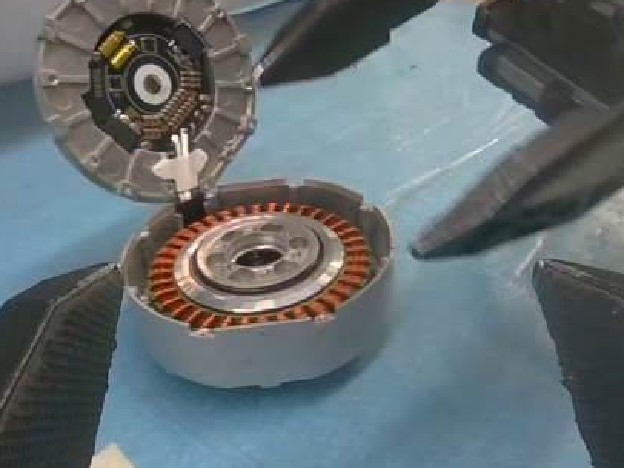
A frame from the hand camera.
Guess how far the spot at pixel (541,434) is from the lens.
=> approximately 17.8 centimetres
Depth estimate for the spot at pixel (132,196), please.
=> approximately 22.5 centimetres
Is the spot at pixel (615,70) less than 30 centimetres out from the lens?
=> yes
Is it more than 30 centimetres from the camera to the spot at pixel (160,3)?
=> no
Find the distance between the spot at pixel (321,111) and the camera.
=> approximately 39.9 centimetres
